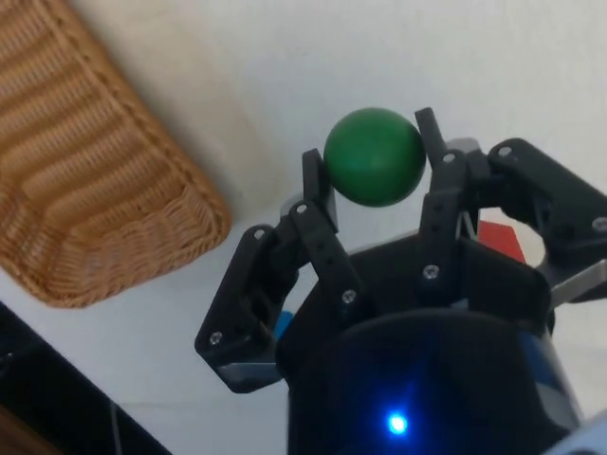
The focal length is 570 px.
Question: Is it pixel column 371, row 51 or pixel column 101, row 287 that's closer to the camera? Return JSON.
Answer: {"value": "pixel column 371, row 51"}

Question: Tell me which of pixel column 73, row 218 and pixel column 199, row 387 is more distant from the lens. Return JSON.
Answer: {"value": "pixel column 199, row 387"}

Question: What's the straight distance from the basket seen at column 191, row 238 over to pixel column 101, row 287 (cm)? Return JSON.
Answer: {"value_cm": 9.3}

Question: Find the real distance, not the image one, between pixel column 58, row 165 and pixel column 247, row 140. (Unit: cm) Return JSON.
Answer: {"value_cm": 15.0}

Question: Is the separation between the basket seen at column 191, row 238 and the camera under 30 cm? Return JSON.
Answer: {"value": false}

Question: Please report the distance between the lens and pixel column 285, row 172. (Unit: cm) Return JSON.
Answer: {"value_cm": 48.1}

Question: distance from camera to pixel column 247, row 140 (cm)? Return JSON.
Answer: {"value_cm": 46.2}

